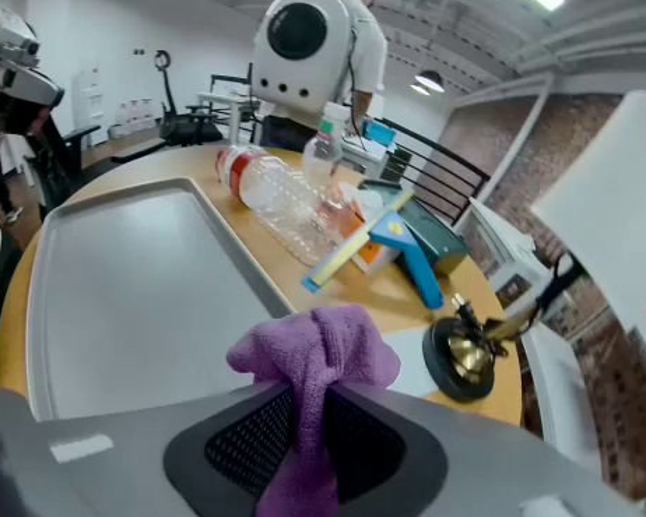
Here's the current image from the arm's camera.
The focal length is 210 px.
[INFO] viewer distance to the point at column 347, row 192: 36.3 cm
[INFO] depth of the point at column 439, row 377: 22.6 cm
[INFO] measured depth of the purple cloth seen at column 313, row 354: 10.3 cm
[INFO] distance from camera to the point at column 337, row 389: 8.9 cm
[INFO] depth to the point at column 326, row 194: 30.1 cm
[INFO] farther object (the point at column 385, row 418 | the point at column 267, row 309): The point at column 267, row 309
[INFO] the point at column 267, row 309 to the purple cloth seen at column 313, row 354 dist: 13.7 cm
